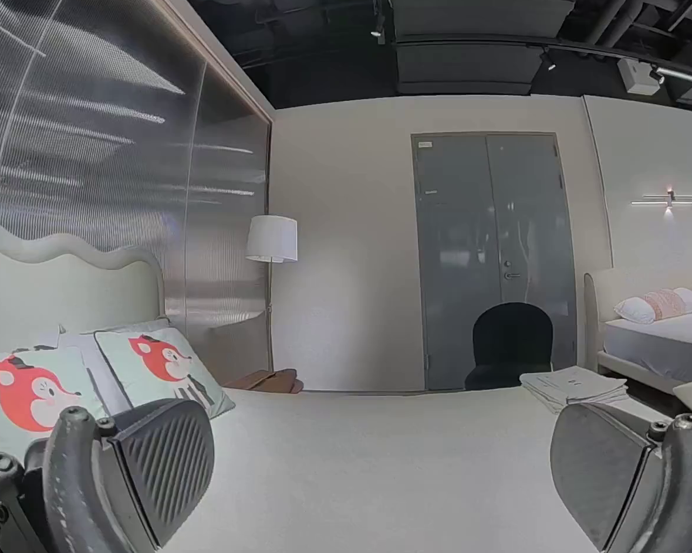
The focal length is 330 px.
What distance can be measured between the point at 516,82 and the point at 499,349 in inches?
96.85

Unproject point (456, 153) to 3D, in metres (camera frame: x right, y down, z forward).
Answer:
(1.008, -1.134, 2.824)

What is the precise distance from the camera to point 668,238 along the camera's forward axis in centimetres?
236.5

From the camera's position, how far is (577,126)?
2.605 metres

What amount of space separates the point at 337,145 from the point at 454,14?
1.550 metres

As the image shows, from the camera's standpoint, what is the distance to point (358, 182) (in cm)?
289.3

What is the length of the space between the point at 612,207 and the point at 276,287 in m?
3.395

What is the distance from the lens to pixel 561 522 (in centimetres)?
40.7

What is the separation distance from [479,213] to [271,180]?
1.960 meters

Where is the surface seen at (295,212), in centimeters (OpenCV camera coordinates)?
(-46.1, -56.9, 295.5)

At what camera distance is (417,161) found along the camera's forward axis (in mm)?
2881

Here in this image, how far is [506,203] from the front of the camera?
107.88 inches

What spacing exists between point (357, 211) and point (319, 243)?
43.1cm

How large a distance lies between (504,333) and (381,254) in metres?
1.309

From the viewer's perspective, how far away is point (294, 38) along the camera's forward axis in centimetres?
298.8

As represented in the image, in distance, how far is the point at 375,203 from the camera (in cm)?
286.5

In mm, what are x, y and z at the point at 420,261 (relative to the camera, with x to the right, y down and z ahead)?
(640, -129, 2819)

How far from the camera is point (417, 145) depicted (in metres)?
2.892
